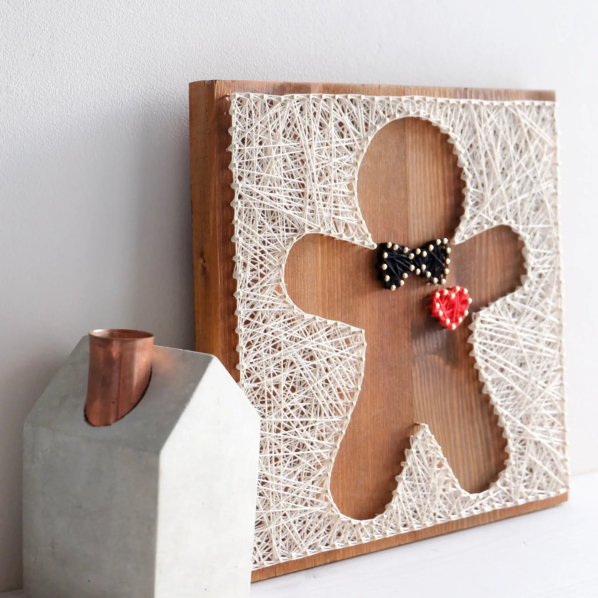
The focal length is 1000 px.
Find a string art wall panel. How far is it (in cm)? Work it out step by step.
Position in the image: (384, 304)
Edge pixels: (348, 88), (420, 537)
Apparent size = √((420 − 348)² + (537 − 88)²) = 455 px
True size ≈ 24.2 cm
Depth = focal length × true size ÷ apparent size = 1000 × 24.2 ÷ 455 = 53.2 cm
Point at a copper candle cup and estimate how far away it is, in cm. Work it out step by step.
Position in the image: (117, 373)
Edge pixels: (101, 424), (130, 330)
Apparent size = √((130 − 101)² + (424 − 330)²) = 98 px
True size ≈ 4.4 cm
Depth = focal length × true size ÷ apparent size = 1000 × 4.4 ÷ 98 = 44.9 cm
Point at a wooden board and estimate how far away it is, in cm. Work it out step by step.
Position in the image: (358, 299)
Edge pixels: (290, 84), (455, 529)
Apparent size = √((455 − 290)² + (529 − 84)²) = 475 px
True size ≈ 25.5 cm
Depth = focal length × true size ÷ apparent size = 1000 × 25.5 ÷ 475 = 53.7 cm
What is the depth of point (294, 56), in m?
0.530
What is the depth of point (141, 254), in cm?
50.1
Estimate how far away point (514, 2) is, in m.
0.590
